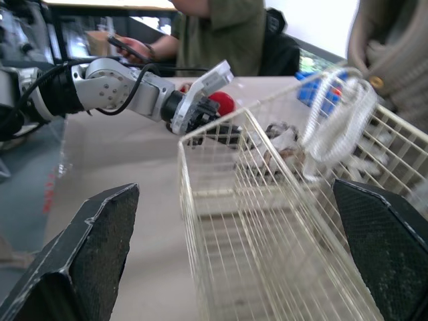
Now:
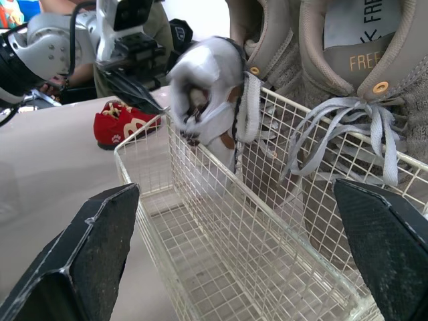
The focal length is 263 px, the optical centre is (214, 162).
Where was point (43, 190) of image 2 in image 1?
[106, 161]
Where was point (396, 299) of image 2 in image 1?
on the gripper
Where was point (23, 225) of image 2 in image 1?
[80, 192]
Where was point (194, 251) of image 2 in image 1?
[238, 273]
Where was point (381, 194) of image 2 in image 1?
on the gripper
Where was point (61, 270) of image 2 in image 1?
on the gripper
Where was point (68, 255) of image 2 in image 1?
on the gripper
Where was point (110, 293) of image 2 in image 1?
on the gripper
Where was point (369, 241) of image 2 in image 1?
on the gripper
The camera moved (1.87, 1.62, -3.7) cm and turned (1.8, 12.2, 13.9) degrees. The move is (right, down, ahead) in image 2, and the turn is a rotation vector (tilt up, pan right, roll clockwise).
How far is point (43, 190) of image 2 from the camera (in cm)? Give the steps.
In image 1: (106, 161)
Lens distortion: small
Without the rotation = (106, 161) rotated by (-1.8, -12.2, -13.9) degrees = (38, 206)
Disparity in y = 206 - 190 = 16 px
Pixels from centre = 206 - 162 = 44 px
Depth = (focal length * move down - pixels from centre * move ahead) / disparity = (263 * 1.62 - 44 * (-3.7)) / 16 = (426.06 - (-162.8)) / 16 = 588.86 / 16 = 36.8 cm
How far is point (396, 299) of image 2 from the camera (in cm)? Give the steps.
In image 1: it moves with the camera, so can't triangulate
Depth by eye ~ 6.6 cm
